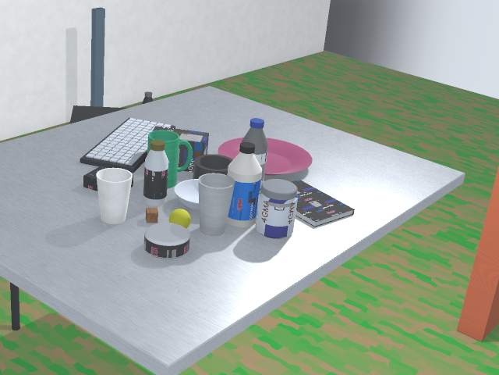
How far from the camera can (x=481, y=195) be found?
4.121m

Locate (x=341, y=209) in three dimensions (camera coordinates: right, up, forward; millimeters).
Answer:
(197, -47, 1634)

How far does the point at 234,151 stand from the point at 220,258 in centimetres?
50.8

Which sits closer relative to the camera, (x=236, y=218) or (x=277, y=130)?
(x=236, y=218)

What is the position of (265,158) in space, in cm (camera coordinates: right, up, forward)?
(3.5, 6.3, 166.1)

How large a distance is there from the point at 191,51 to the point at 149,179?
147.53 inches

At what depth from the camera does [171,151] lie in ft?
5.384

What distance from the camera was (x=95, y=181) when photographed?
1.618m

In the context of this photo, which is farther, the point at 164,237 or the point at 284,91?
the point at 284,91

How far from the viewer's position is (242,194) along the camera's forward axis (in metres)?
1.512

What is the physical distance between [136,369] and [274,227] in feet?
4.046

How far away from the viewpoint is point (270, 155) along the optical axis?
1.893 m

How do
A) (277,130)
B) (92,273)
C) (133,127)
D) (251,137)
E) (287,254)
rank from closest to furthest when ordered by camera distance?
1. (92,273)
2. (287,254)
3. (251,137)
4. (133,127)
5. (277,130)

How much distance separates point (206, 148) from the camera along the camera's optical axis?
1.775m

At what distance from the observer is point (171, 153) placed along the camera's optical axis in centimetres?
164.1

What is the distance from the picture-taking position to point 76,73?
443.0cm

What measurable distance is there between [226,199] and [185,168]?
0.889 ft

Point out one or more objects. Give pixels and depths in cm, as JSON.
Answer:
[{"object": "keyboard", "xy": [123, 146], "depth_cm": 182.6}, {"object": "bottle", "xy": [156, 174], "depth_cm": 156.1}]
